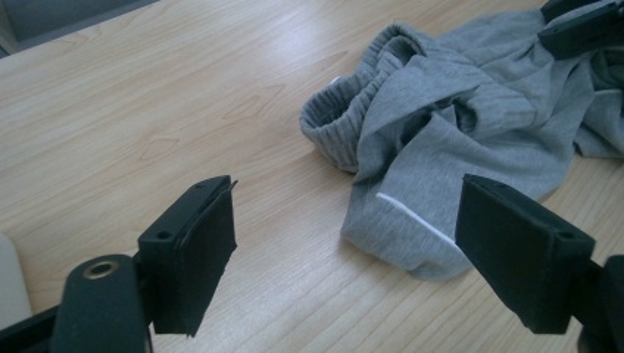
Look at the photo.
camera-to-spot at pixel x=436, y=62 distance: 217 millimetres
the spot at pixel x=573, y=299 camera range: 67 millimetres
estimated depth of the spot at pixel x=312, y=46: 303 millimetres
